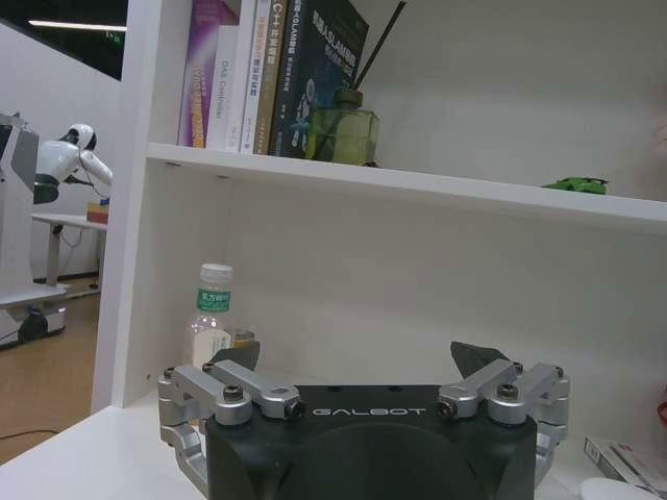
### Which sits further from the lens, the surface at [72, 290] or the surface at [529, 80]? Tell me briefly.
The surface at [72, 290].

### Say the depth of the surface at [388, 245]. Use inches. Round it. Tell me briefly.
Roughly 27 inches.

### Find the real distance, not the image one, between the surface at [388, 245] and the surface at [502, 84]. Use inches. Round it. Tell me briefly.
Around 12 inches, point to point.

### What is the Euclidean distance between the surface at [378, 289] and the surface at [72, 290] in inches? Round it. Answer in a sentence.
That's roughly 154 inches.

